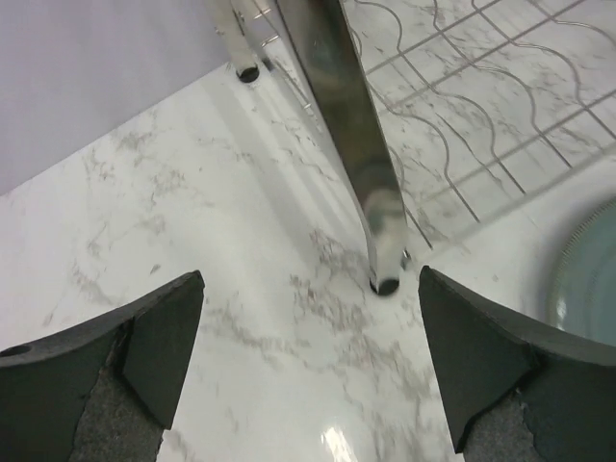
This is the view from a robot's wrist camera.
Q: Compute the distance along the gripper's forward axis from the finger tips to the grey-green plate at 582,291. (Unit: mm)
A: 62 millimetres
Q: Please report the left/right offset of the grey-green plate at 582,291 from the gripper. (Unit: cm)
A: 20.3 centimetres right
